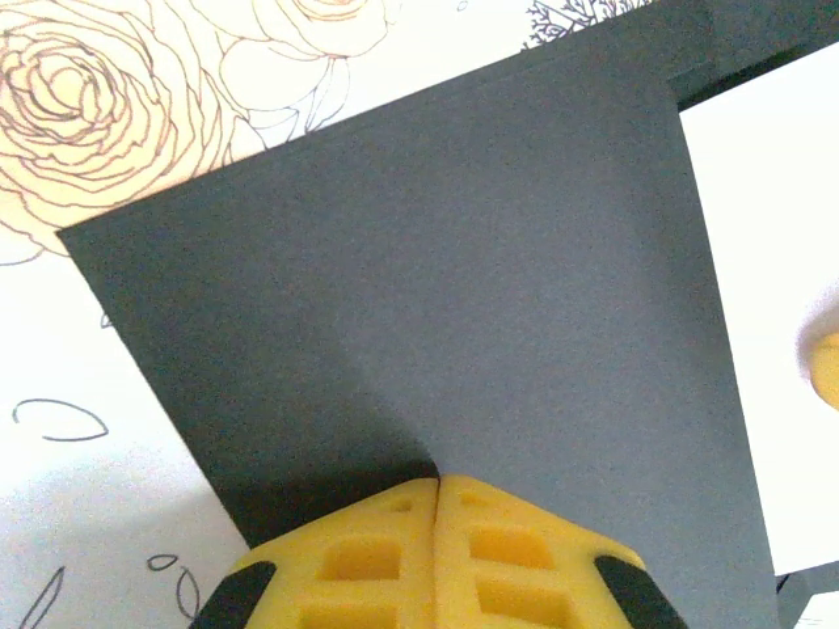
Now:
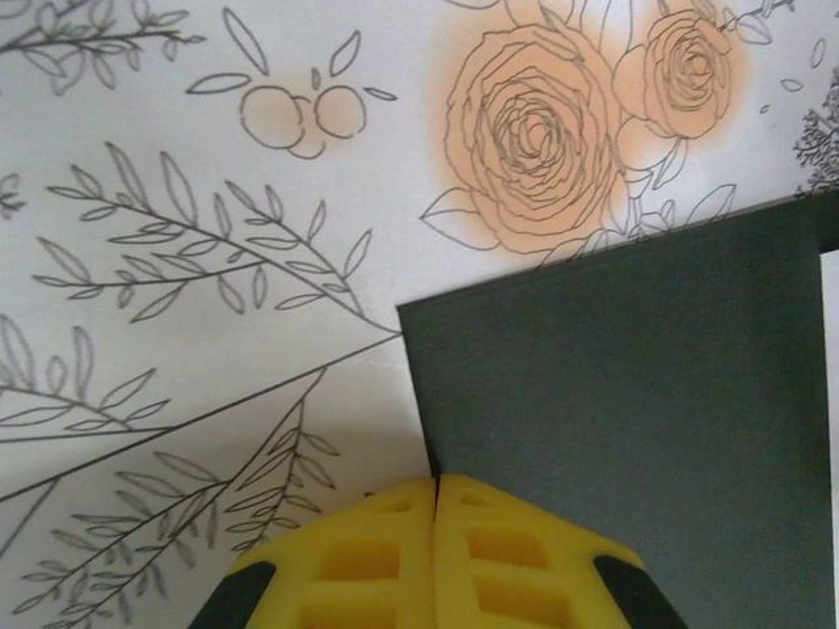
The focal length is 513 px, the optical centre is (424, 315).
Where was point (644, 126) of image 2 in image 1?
[265, 49]
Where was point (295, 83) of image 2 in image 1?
out of view
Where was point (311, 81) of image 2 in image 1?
out of view
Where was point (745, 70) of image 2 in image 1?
out of view
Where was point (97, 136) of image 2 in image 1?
out of view
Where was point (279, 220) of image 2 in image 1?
out of view
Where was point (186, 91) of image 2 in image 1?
out of view
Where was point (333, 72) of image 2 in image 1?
out of view
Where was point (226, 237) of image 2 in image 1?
out of view
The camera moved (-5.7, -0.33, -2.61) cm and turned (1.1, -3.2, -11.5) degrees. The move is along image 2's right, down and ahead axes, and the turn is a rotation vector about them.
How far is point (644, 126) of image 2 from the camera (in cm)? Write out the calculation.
In image 1: (265, 49)
Lens distortion: small
Without the rotation = (265, 49) rotated by (-1.1, 3.2, 11.5) degrees = (351, 42)
Parallax in x = 351 - 644 = -293 px
Pixels from centre = 351 - 424 = -73 px
Depth = (focal length * move right - pixels from centre * move ahead) / parallax = (513 * (-5.7) - (-73) * (-2.61)) / (-293) = (-2924.1 - 190.53) / (-293) = -3114.63 / (-293) = 10.6 cm
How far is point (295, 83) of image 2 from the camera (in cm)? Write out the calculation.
In image 1: out of view, so can't triangulate
Depth by eye: about 7.7 cm
